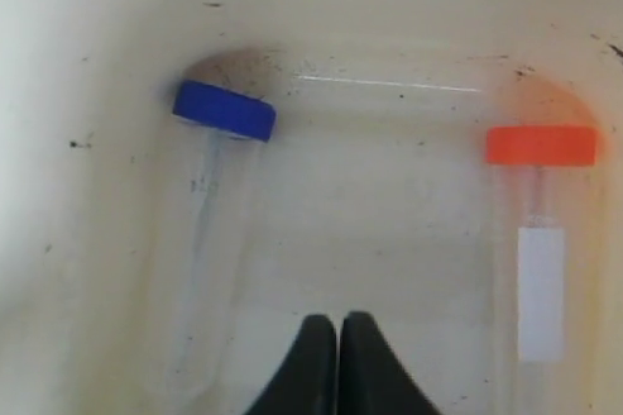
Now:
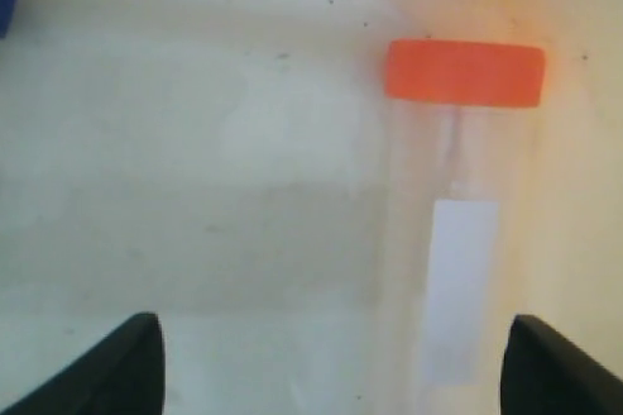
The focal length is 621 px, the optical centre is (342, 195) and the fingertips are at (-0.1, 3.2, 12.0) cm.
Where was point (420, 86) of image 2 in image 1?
[507, 156]
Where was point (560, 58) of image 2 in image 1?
[604, 133]
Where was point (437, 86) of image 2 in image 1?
[518, 155]
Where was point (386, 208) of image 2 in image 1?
[489, 237]
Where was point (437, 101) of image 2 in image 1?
[519, 164]
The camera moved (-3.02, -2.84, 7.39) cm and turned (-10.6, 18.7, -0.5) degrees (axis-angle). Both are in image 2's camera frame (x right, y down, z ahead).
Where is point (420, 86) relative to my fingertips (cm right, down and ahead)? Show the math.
Match in image 1: (507, 156)
Lens distortion: small
Without the rotation = (507, 156) rotated by (10.6, -18.7, 0.5) degrees = (303, 41)
Parallax in x = 303 - 420 = -117 px
Pixels from centre = 303 - 342 = -39 px
Depth = (focal length * move right - pixels from centre * move ahead) / parallax = (621 * (-3.02) - (-39) * 7.39) / (-117) = (-1875.42 - (-288.21)) / (-117) = -1587.21 / (-117) = 13.6 cm
Right of the camera = (x - centre x) * depth / focal length = (420 - 342) * 13.6 / 621 = 1.7 cm
Down from the camera = (y - centre y) * depth / focal length = (86 - 195) * 13.6 / 621 = -2.4 cm
Offset = (right, down, depth) - fingertips = (1.7, -2.4, 13.6) - (-0.1, 3.2, 12.0) = (1.8, -5.6, 1.6) cm
Between the fingers? no
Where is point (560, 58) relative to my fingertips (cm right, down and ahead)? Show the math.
Match in image 1: (604, 133)
Lens distortion: small
Without the rotation = (604, 133) rotated by (10.6, -18.7, 0.5) degrees = (393, 24)
Parallax in x = 393 - 560 = -167 px
Pixels from centre = 393 - 342 = 51 px
Depth = (focal length * move right - pixels from centre * move ahead) / parallax = (621 * (-3.02) - 51 * 7.39) / (-167) = (-1875.42 - 376.89) / (-167) = -2252.31 / (-167) = 13.5 cm
Right of the camera = (x - centre x) * depth / focal length = (560 - 342) * 13.5 / 621 = 4.7 cm
Down from the camera = (y - centre y) * depth / focal length = (58 - 195) * 13.5 / 621 = -3.0 cm
Offset = (right, down, depth) - fingertips = (4.7, -3.0, 13.5) - (-0.1, 3.2, 12.0) = (4.8, -6.2, 1.5) cm
Between the fingers? no
